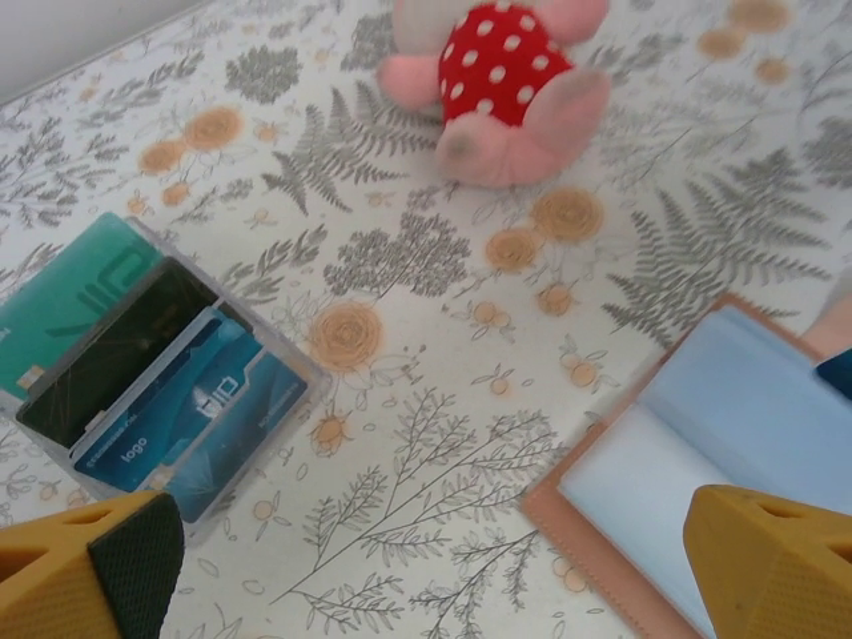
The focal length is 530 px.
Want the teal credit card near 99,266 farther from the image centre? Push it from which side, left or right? right
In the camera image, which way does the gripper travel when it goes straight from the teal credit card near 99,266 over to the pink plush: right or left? right
